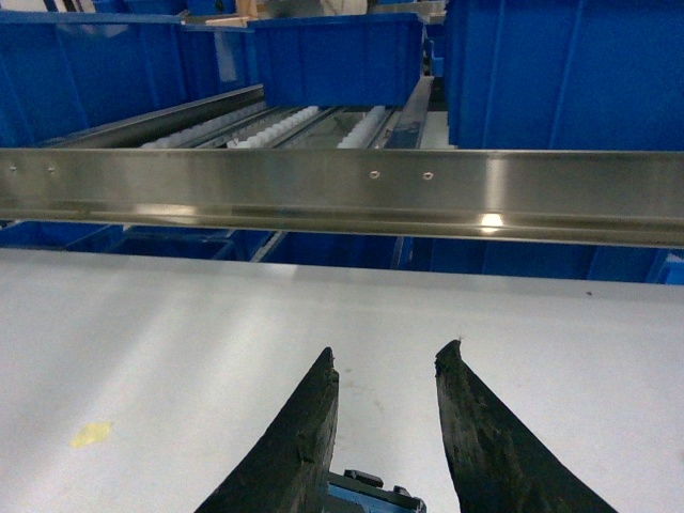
In camera coordinates, the point at x=638, y=96 has a depth of 40.2 centimeters.
In camera coordinates, the point at x=446, y=259 has a depth of 82.8 centimeters.
In camera coordinates, the point at x=260, y=460 has a depth of 6.7 centimeters.
In camera coordinates, the point at x=533, y=295 has a depth of 51.4 centimeters.
In camera coordinates, the point at x=141, y=63 has a depth of 76.3 centimeters.
In camera coordinates, the point at x=350, y=445 has a depth of 37.2 centimeters.
